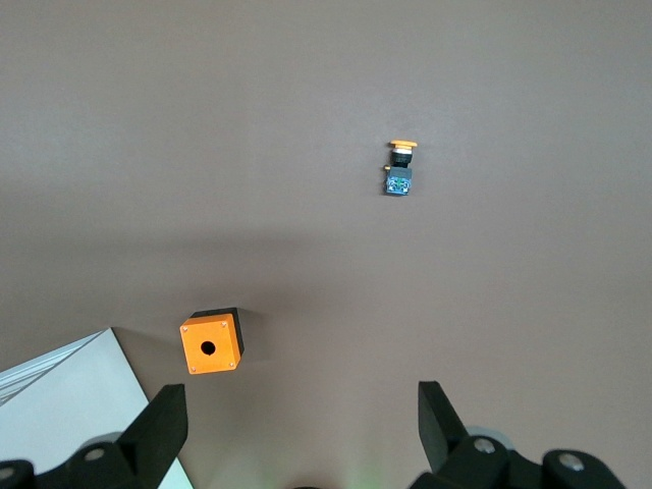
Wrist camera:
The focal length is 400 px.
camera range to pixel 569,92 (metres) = 0.578
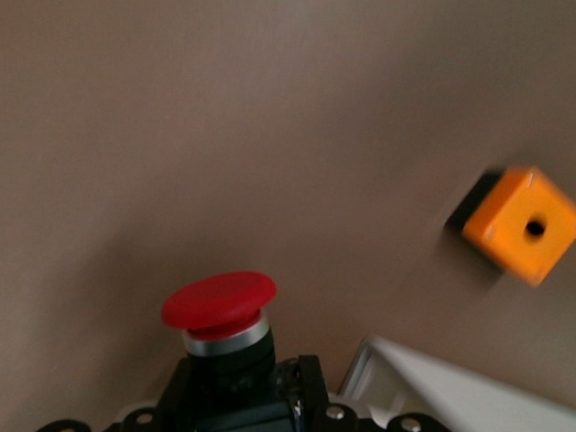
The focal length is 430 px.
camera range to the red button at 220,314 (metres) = 0.130
